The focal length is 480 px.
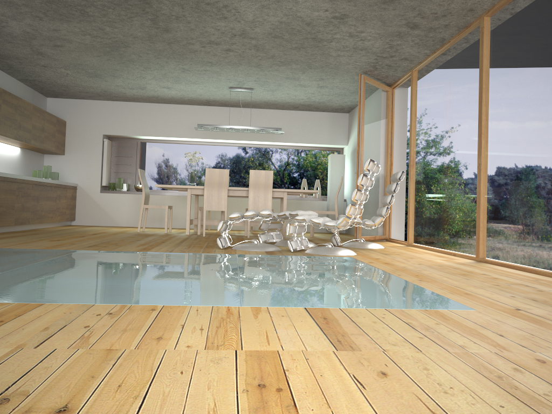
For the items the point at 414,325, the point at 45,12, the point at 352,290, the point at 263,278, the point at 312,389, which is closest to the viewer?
the point at 312,389

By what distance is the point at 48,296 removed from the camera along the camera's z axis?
2223 mm

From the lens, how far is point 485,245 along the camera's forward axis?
15.0ft

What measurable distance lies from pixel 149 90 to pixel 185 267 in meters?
5.68

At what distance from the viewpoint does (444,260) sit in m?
4.63

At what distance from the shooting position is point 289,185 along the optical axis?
33.0 ft

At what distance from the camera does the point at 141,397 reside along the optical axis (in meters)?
1.10

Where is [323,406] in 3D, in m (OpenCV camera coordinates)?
(0.11, 0.49, 1.08)

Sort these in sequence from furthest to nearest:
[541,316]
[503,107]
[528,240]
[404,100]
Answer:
[404,100]
[503,107]
[528,240]
[541,316]

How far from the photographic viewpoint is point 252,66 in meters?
6.77

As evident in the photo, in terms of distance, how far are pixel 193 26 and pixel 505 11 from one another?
3.18 m

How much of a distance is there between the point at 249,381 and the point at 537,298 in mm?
2074

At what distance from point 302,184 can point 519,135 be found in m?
5.88

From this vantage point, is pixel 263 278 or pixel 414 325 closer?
pixel 414 325

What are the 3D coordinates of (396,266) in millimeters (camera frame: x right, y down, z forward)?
(1013, 617, 4017)

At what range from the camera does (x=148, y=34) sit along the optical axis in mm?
5625

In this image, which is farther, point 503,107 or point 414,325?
point 503,107

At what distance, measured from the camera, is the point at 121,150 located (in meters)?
9.72

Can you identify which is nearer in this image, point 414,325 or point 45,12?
point 414,325

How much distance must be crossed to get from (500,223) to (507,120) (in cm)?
94

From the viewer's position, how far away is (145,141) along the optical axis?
9.80m

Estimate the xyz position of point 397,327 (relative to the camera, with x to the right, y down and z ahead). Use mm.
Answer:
(473, 524, 1858)

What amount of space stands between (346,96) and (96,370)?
24.9ft
